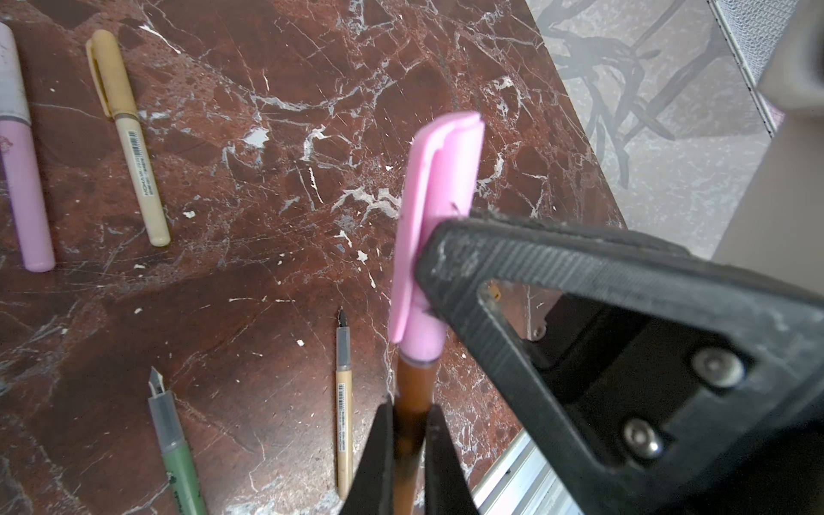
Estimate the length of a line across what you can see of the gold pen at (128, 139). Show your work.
Real span ≈ 14.0 cm
Edge pixels: (96, 30), (160, 246)
Apparent span = √((160 - 96)² + (246 - 30)²) = 225 px
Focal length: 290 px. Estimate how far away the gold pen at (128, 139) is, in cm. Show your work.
Distance = focal length · real span / apparent span = 290 · 14.0 / 225 = 18.0 cm
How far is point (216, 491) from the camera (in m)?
0.17
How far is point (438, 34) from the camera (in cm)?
39.1
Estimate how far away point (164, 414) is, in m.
0.17
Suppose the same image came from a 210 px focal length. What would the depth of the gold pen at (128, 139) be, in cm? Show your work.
Distance = focal length · real span / apparent span = 210 · 14.0 / 225 = 13.1 cm
